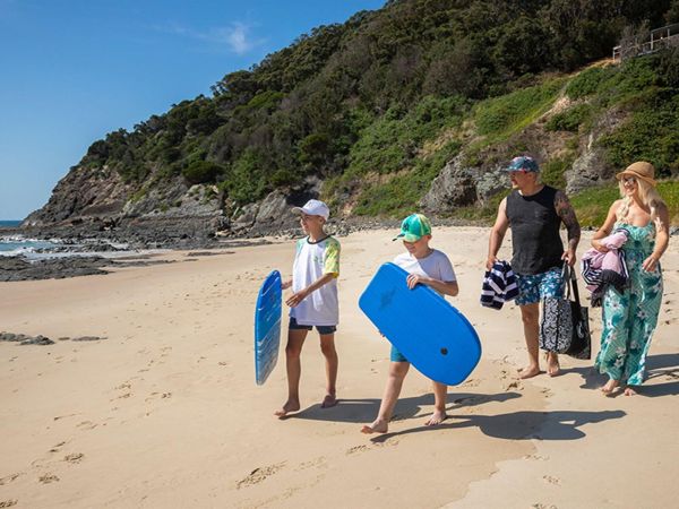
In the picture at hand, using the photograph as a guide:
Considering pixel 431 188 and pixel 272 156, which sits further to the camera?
pixel 272 156

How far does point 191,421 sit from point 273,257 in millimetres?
13590

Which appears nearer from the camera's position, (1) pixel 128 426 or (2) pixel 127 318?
(1) pixel 128 426

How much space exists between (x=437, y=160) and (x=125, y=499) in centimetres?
2826

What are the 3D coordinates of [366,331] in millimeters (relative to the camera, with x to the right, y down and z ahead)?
(314, 915, 6750)

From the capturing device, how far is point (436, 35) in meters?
41.2

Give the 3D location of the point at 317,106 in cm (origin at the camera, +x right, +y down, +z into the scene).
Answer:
(-158, -1060, 4106)

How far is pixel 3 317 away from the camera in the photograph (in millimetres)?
10234

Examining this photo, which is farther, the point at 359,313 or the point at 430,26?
the point at 430,26

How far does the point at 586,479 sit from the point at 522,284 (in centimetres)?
208

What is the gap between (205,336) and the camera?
7.05 meters

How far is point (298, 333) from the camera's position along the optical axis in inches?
166

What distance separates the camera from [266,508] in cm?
278

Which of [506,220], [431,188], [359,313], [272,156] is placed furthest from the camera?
[272,156]

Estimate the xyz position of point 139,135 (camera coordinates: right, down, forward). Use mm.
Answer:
(-24987, -14936, 71562)

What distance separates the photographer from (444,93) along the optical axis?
113ft

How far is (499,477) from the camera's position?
2832 millimetres

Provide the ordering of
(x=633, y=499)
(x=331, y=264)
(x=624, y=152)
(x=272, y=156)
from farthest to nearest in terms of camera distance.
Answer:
(x=272, y=156) → (x=624, y=152) → (x=331, y=264) → (x=633, y=499)

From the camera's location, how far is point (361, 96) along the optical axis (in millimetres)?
41406

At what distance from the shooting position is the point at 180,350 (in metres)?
6.47

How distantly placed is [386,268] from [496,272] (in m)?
1.23

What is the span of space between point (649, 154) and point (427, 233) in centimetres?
2001

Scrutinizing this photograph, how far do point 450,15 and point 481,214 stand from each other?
26160mm
